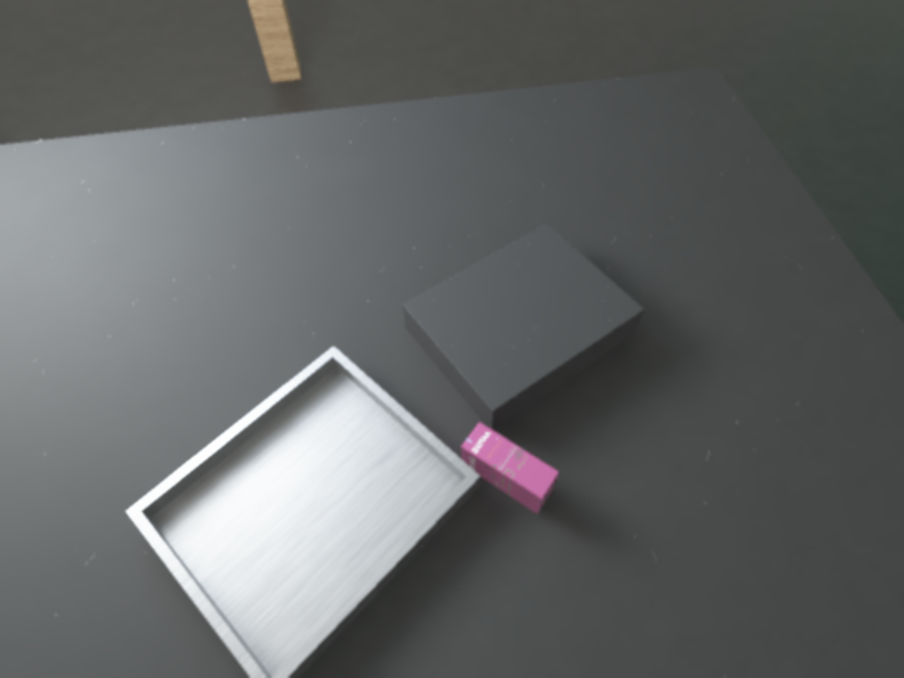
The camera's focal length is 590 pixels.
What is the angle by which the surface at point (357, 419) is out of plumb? about 90°
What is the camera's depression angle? about 56°
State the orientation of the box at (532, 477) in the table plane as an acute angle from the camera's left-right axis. about 35°
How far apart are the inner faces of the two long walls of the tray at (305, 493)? about 6 inches
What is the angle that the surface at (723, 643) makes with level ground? about 0°
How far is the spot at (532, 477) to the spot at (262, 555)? about 8 inches
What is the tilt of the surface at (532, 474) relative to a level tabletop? about 0°
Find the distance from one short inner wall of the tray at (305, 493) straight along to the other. about 8 inches
